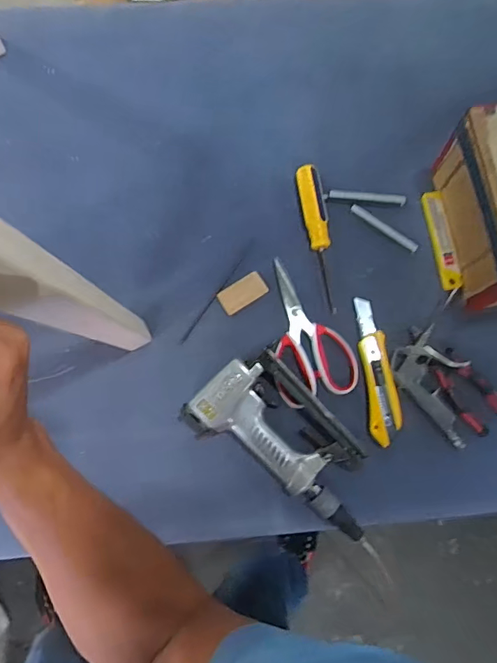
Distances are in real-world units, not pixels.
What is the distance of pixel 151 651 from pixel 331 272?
17.35 inches

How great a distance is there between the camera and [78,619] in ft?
1.125

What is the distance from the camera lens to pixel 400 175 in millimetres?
645

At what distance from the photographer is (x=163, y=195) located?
641mm

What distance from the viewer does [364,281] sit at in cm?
62.3

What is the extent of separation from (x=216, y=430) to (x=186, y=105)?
497 mm

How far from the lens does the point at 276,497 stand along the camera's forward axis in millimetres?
573

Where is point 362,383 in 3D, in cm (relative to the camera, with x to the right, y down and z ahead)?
(14.5, 6.5, 58.2)

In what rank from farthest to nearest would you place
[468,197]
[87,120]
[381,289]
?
[87,120], [381,289], [468,197]

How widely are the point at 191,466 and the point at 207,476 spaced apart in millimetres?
24

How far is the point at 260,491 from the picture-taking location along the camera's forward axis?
1.897 ft

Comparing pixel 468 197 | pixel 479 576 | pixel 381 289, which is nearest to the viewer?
pixel 468 197

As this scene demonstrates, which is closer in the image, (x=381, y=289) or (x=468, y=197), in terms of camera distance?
(x=468, y=197)

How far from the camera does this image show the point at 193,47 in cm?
70.9

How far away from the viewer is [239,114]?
2.305 ft

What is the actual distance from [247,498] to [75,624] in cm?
26.5

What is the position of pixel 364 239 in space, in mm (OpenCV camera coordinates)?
(157, -125, 619)

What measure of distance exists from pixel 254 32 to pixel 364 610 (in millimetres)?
1311

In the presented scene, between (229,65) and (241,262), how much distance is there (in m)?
0.327

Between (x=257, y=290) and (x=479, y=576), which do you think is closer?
(x=257, y=290)

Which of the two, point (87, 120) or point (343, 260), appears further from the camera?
point (87, 120)

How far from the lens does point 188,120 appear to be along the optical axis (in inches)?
28.32

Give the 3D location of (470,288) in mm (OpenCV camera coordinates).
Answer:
(291, -57, 593)
